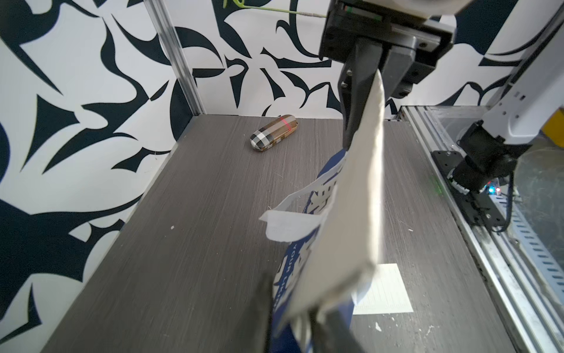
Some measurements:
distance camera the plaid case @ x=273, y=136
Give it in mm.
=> Roughly 557 mm from the viewpoint.
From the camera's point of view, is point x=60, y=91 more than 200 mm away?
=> Yes
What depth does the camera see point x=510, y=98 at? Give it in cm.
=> Looks like 32.1 cm.
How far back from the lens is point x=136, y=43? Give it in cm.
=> Maybe 47.4 cm.
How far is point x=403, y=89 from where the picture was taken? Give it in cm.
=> It's about 18.8 cm away.
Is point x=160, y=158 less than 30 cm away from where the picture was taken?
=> No
